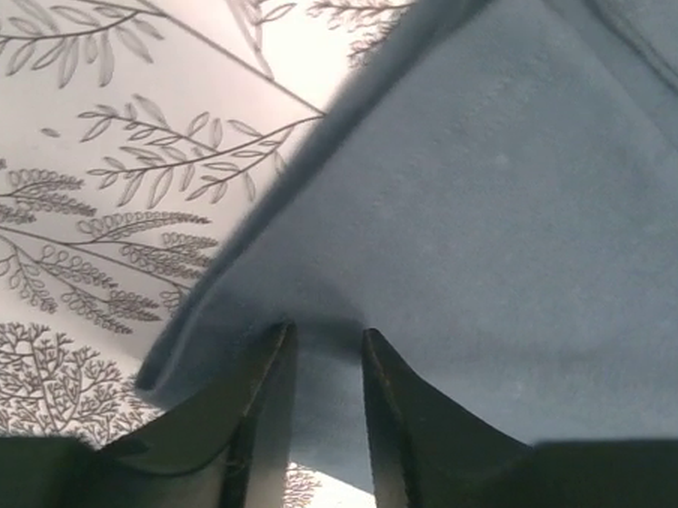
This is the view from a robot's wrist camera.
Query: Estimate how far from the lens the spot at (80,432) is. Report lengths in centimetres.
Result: I'd estimate 15 centimetres.
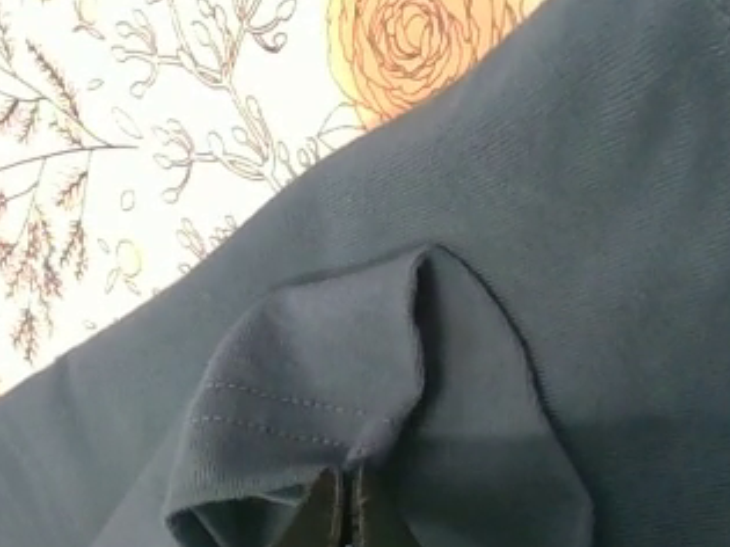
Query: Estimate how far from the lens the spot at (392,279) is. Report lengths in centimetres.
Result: I'd estimate 14 centimetres.
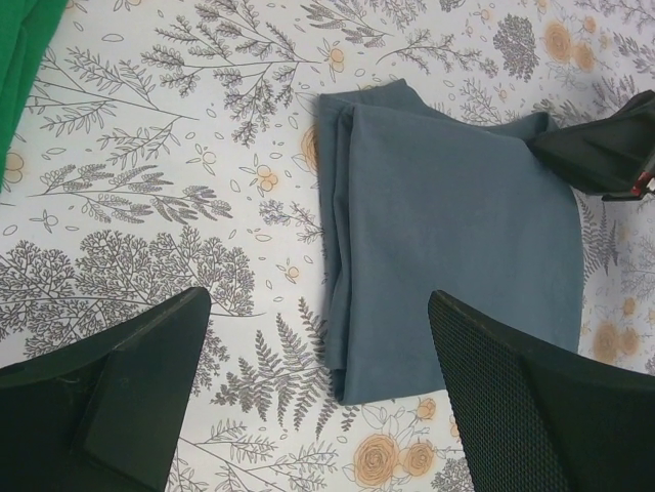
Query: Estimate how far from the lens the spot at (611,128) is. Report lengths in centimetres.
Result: I'd estimate 33 centimetres.
